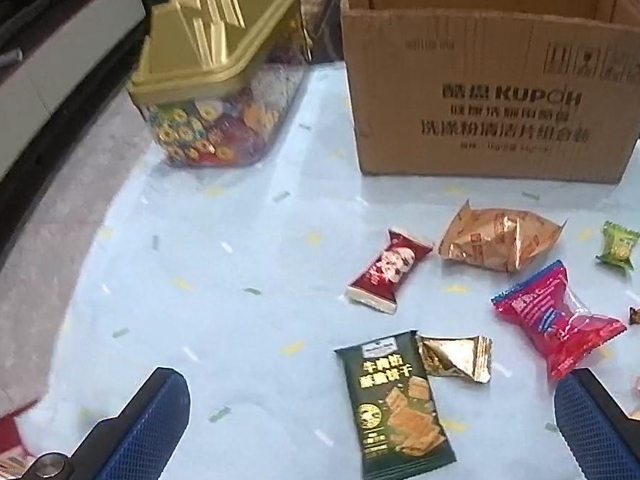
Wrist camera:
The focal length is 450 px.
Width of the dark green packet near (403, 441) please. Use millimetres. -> 46 millimetres
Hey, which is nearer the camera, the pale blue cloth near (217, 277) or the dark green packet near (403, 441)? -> The dark green packet
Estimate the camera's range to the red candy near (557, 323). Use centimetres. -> 24.6 centimetres
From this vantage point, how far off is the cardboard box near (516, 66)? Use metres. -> 0.275 metres
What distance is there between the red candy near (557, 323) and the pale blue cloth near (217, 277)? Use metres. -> 0.241 metres
